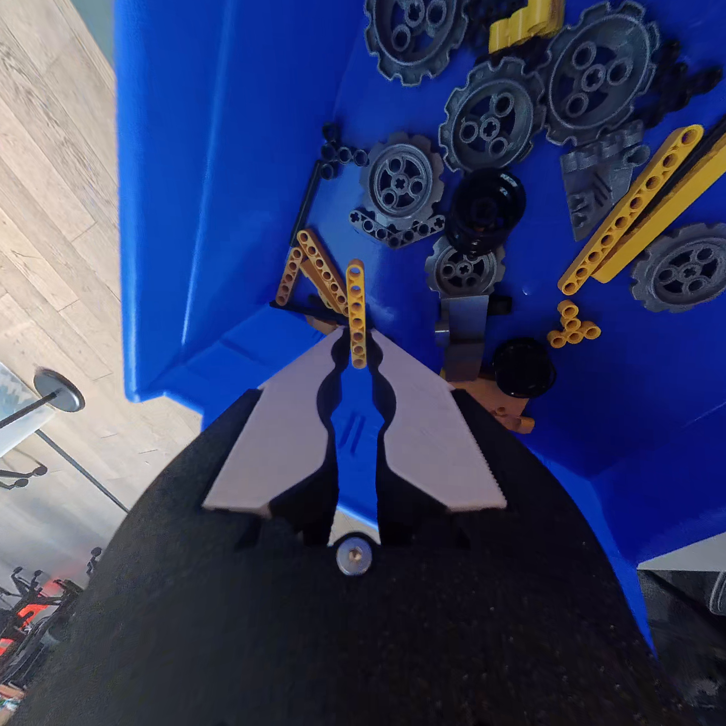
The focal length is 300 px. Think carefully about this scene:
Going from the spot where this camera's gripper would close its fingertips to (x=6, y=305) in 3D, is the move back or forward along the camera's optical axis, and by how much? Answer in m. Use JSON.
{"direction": "forward", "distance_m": 1.141}

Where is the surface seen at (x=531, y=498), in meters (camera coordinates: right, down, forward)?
(0.036, 0.029, 0.066)

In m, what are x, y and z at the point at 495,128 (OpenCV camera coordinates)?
(0.053, -0.095, 0.123)

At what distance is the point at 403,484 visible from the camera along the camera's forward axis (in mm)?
69

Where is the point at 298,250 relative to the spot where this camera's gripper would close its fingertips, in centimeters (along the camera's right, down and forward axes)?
(-3.8, -5.2, 2.7)

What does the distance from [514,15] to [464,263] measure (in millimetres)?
87

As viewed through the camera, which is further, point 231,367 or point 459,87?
point 231,367

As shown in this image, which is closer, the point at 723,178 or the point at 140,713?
the point at 140,713

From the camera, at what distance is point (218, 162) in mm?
101

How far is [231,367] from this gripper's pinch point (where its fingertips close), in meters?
0.07

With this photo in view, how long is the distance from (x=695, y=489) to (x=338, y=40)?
278 millimetres

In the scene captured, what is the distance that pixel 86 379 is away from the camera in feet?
4.75

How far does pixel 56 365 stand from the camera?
4.729 ft

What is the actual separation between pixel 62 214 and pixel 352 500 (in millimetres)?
1422

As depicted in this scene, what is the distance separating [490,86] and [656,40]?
5.4cm

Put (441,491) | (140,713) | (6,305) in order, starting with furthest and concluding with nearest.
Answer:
(6,305) > (441,491) > (140,713)

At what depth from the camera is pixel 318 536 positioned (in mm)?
155

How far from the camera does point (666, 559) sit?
0.24 meters

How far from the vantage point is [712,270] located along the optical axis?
13.5 centimetres

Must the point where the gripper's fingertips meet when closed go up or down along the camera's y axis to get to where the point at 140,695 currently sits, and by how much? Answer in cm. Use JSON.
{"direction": "down", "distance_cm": 5.6}

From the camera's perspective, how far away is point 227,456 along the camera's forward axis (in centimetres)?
7.4

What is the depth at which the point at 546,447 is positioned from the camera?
0.710 ft

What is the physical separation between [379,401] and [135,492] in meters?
2.52

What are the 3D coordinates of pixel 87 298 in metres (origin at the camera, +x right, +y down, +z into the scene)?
(-1.061, -0.249, 1.175)

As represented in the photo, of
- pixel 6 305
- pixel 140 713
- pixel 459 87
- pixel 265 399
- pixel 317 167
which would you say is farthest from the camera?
pixel 6 305

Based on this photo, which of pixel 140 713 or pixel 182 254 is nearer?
pixel 140 713

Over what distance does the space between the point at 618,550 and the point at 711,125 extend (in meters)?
0.22
